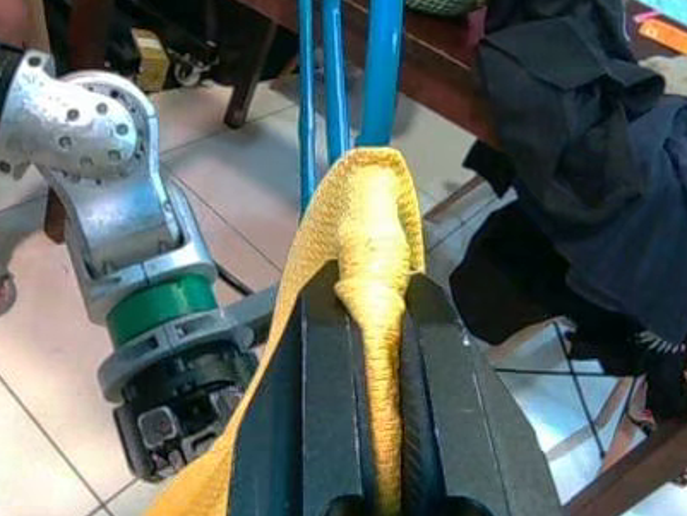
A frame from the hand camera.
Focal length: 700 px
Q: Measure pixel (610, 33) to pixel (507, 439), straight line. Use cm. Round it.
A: ~68 cm
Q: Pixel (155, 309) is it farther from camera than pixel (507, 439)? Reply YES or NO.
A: YES
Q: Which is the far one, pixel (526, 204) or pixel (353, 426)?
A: Pixel (526, 204)
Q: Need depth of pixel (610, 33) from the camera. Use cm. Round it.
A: ~66 cm
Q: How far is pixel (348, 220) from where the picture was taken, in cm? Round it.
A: ~10 cm
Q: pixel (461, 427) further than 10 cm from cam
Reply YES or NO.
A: NO
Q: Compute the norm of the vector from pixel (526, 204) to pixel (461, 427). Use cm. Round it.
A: ~64 cm
